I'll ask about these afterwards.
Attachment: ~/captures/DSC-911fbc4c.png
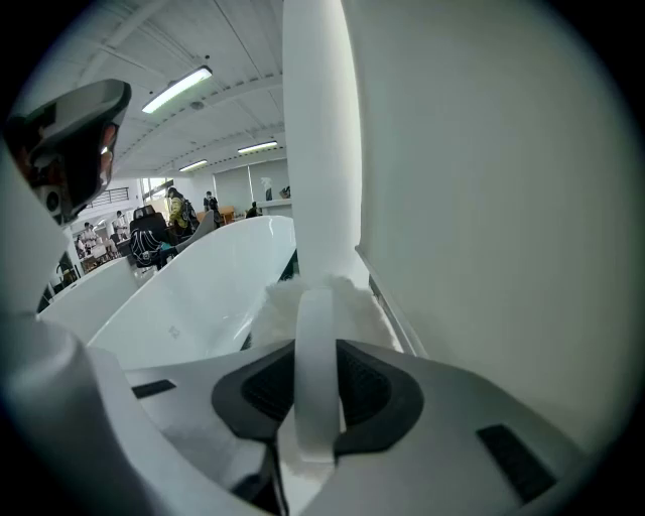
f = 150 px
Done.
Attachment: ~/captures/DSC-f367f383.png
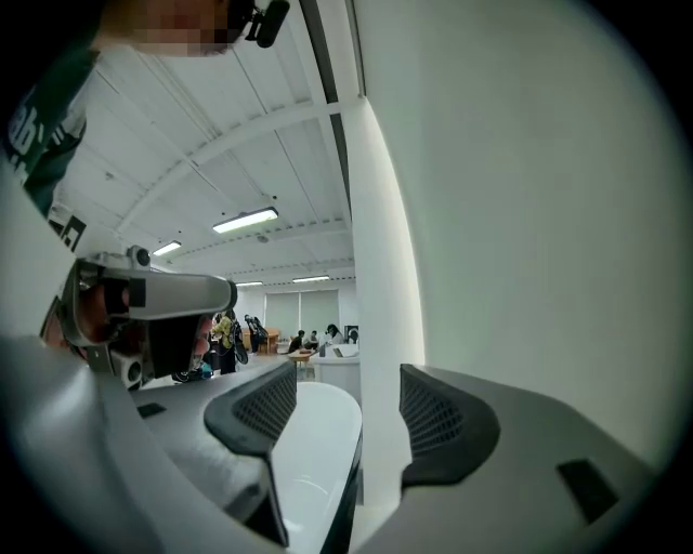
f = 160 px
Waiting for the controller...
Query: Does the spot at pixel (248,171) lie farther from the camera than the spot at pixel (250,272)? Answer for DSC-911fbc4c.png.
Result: Yes.
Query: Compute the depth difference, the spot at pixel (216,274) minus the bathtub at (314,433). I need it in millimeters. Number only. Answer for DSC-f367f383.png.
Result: 3832
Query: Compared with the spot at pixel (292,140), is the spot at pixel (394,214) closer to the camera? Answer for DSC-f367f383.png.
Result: Yes.
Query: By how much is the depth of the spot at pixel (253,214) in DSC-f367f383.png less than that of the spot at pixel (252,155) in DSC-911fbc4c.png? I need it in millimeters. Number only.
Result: 2522
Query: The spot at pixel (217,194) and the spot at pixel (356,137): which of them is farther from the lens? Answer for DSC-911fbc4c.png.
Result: spot at pixel (217,194)
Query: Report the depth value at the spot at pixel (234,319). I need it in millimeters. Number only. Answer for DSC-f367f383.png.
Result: 2700
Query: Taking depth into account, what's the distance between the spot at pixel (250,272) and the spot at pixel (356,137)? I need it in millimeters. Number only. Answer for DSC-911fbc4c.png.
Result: 815
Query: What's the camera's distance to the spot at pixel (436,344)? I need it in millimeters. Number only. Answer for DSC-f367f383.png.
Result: 298
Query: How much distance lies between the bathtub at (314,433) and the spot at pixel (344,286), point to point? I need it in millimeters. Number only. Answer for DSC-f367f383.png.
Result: 4329
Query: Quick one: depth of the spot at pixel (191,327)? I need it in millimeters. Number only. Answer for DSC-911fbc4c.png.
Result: 518
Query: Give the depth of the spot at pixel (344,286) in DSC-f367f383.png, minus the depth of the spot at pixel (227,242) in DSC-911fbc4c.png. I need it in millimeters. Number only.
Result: 4162
